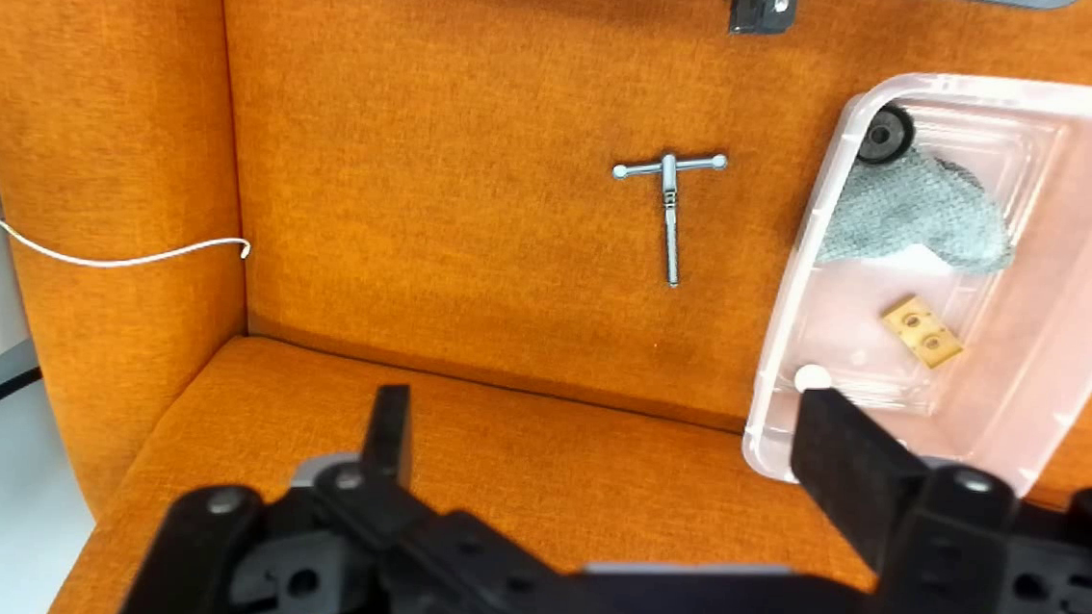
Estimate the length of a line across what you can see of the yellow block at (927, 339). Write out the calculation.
Real size ≈ 8.3 cm
Edges: (895, 304), (947, 360)
Size in pixels = sqrt((947 - 895)^2 + (360 - 304)^2) = 76 px
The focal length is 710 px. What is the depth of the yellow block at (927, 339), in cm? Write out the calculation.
Distance = focal length * real size / size in pixels = 710 * 8.3 / 76 = 77.5 cm
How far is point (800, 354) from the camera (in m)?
0.82
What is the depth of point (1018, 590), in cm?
11.7
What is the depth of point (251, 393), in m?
0.87
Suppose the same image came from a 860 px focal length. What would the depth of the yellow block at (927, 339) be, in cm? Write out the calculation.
Distance = focal length * real size / size in pixels = 860 * 8.3 / 76 = 93.9 cm
